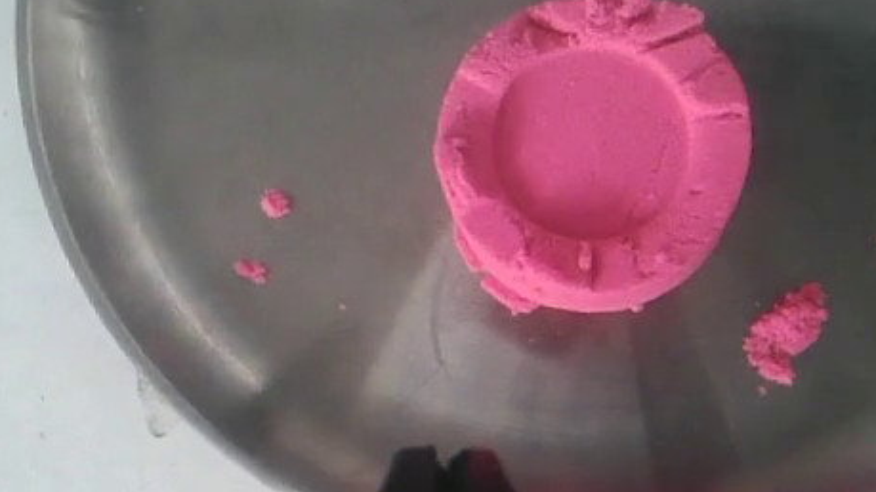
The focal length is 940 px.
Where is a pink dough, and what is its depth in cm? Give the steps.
Location: (592, 149)
Opposite edges: (487, 36), (699, 266)
Apparent size = √((699 - 487)² + (266 - 36)²) = 313 px
Physical size ≈ 6.2 cm
Distance = focal length × physical size / apparent size = 940 × 6.2 / 313 = 18.6 cm
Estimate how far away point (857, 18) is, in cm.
20.7
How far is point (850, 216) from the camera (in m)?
0.202
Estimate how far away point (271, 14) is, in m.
0.231
